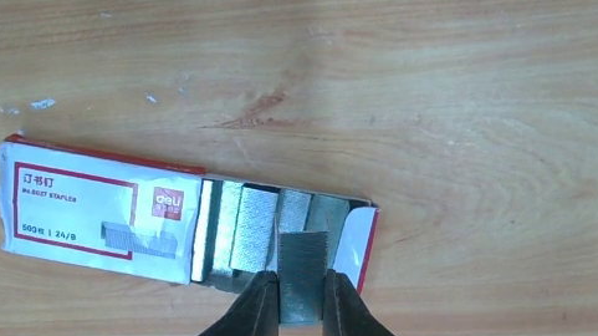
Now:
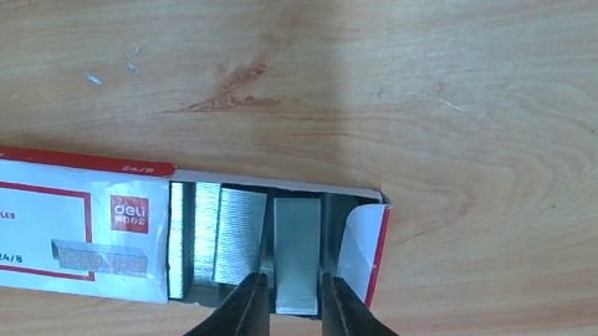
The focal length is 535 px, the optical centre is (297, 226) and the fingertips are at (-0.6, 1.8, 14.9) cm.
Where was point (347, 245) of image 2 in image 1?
[344, 243]
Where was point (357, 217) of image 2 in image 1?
[352, 219]
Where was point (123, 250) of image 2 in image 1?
[158, 234]
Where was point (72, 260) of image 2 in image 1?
[116, 240]
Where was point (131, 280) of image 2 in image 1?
[161, 261]
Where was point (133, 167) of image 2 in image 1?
[174, 167]
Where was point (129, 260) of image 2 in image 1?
[162, 243]
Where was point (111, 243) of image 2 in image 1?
[149, 227]
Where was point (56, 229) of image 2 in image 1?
[107, 212]
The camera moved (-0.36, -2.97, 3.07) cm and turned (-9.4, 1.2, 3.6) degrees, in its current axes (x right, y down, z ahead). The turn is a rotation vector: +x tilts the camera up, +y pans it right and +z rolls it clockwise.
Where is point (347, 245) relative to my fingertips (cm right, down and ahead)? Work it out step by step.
Same point in image 1: (344, 243)
Lens distortion: small
Corrected for the turn = (344, 243) rotated by (9.4, -1.2, -3.6) degrees = (331, 152)
Parallax in y = 152 - 245 = -93 px
Pixels from centre = 152 - 226 = -74 px
Depth = (focal length * move down - pixels from centre * move ahead) / parallax = (535 * (-2.97) - (-74) * 3.07) / (-93) = (-1588.95 - (-227.18)) / (-93) = -1361.77 / (-93) = 14.6 cm
Right of the camera = (x - centre x) * depth / focal length = (347 - 297) * 14.6 / 535 = 1.4 cm
Down from the camera = (y - centre y) * depth / focal length = (245 - 226) * 14.6 / 535 = 0.5 cm
From the fingertips = (right, down, depth) - fingertips = (1.4, 0.5, 14.6) - (-0.6, 1.8, 14.9) = (2.0, -1.3, -0.3) cm
Between the fingers? maybe
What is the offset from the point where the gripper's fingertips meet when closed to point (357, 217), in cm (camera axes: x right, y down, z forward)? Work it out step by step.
Same point in image 1: (352, 219)
Lens distortion: small
Corrected for the turn = (352, 219) rotated by (9.4, -1.2, -3.6) degrees = (338, 127)
Parallax in y = 127 - 217 = -90 px
Pixels from centre = 127 - 226 = -99 px
Depth = (focal length * move down - pixels from centre * move ahead) / parallax = (535 * (-2.97) - (-99) * 3.07) / (-90) = (-1588.95 - (-303.93)) / (-90) = -1285.02 / (-90) = 14.3 cm
Right of the camera = (x - centre x) * depth / focal length = (357 - 297) * 14.3 / 535 = 1.6 cm
Down from the camera = (y - centre y) * depth / focal length = (217 - 226) * 14.3 / 535 = -0.2 cm
From the fingertips = (right, down, depth) - fingertips = (1.6, -0.2, 14.3) - (-0.6, 1.8, 14.9) = (2.2, -2.0, -0.6) cm
Between the fingers? maybe
